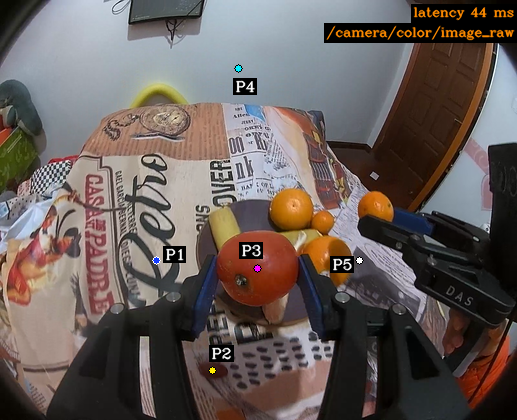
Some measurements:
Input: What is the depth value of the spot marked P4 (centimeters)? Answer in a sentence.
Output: The spot marked P4 sits 100.2 cm from the camera.
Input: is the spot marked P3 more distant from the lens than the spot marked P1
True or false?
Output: false
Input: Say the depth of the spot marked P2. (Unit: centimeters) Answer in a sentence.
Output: From the lens, the spot marked P2 is about 14.2 cm away.
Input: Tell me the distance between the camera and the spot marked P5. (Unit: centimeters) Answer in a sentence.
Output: The spot marked P5 appears at a camera distance of 28.2 cm.
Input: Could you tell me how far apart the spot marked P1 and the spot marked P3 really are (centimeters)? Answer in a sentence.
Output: Taking depth into account, the spot marked P1 and the spot marked P3 are 18.2 cm apart.
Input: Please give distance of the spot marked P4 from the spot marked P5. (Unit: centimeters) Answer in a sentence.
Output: The spot marked P5 lies at a distance from the spot marked P4 of about 122.2 cm.
